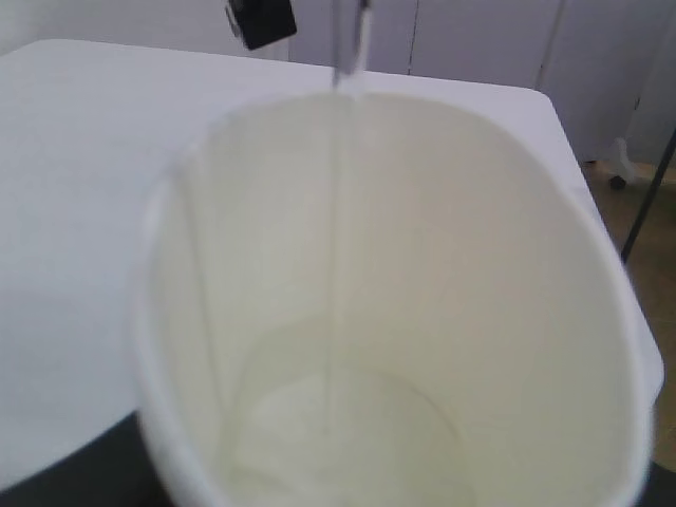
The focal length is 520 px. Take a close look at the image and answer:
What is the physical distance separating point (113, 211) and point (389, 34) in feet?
4.55

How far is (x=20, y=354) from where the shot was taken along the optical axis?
9.99 inches

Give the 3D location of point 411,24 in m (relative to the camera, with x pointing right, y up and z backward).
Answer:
(0.218, 0.629, -1.553)

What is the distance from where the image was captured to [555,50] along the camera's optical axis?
1.60 m

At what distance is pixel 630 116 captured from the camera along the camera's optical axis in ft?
5.72

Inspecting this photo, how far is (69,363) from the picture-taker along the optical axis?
0.824 feet

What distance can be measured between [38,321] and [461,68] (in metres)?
1.57

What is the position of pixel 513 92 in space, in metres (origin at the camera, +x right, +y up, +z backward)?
(0.193, 0.158, -0.575)

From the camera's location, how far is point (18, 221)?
342mm

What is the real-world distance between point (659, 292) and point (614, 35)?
0.78 m

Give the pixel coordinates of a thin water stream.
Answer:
(337, 264)

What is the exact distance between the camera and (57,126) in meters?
0.46

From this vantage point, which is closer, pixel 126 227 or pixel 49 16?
pixel 126 227

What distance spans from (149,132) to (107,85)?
12.9 cm

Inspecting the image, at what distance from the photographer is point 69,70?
0.57 metres

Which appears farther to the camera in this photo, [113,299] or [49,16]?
[49,16]

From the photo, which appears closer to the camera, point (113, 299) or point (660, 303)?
point (113, 299)

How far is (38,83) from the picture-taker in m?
0.53
